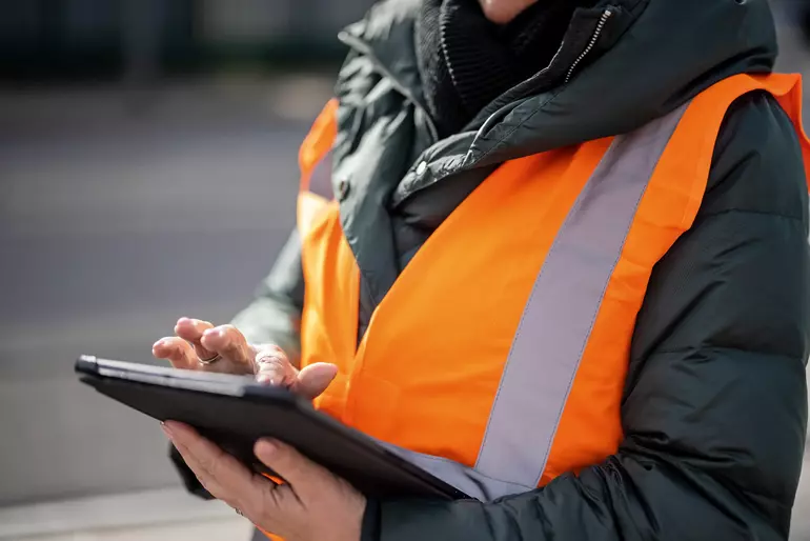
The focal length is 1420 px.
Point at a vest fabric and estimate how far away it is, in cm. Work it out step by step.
Pixel: (512, 302)
Opposite edges: (348, 424), (798, 79)
Span in pixels = sqrt((798 - 348)**2 + (424 - 79)**2) = 567 px
Real span ~ 40.5 cm
Depth = focal length * real span / span in pixels = 1420 * 40.5 / 567 = 101.4 cm
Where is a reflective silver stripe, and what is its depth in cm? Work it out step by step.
Pixel: (567, 307)
Opposite edges: (498, 478), (681, 108)
Span in pixels = sqrt((681 - 498)**2 + (478 - 108)**2) = 413 px
Real span ~ 29.1 cm
Depth = focal length * real span / span in pixels = 1420 * 29.1 / 413 = 100.1 cm
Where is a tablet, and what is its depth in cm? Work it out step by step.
Pixel: (259, 419)
Opposite edges: (76, 362), (464, 495)
Span in pixels = sqrt((464 - 76)**2 + (495 - 362)**2) = 410 px
Real span ~ 26.6 cm
Depth = focal length * real span / span in pixels = 1420 * 26.6 / 410 = 92.1 cm
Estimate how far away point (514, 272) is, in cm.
101.7
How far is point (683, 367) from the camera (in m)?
0.95
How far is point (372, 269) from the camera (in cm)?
109.1
